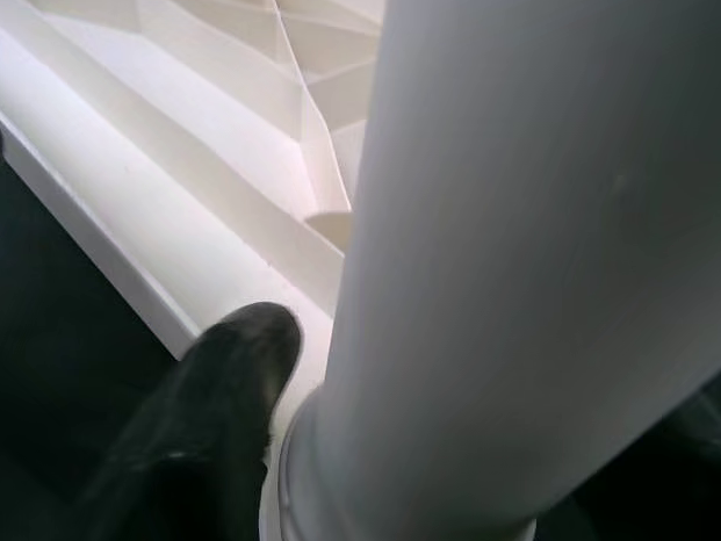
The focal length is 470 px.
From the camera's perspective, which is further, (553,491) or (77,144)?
(77,144)

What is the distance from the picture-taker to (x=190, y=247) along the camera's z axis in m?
0.18

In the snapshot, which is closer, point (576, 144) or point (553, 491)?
point (576, 144)

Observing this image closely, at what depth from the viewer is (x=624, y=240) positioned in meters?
0.05

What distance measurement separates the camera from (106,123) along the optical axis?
8.56 inches

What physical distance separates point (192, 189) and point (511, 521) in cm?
17.7

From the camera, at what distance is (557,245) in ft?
0.15

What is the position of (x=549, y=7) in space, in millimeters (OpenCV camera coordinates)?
(15, -21, 36)

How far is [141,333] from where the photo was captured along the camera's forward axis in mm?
154

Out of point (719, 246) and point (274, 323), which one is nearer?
point (719, 246)

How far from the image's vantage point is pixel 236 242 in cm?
18.5

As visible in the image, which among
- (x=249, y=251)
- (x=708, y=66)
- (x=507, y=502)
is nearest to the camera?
(x=708, y=66)

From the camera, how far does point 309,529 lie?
0.241 ft

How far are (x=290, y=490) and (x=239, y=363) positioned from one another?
0.03 meters

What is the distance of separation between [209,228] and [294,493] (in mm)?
130

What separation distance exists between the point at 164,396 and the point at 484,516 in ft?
0.15

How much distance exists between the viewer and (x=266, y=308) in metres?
0.08

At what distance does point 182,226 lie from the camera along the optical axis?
0.605ft

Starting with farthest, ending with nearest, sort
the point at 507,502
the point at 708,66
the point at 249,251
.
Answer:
the point at 249,251
the point at 507,502
the point at 708,66

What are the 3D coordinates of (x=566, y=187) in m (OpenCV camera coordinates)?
(0.019, -0.008, 0.044)

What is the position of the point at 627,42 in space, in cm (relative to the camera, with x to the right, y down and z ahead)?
(2.1, -1.8, 3.7)
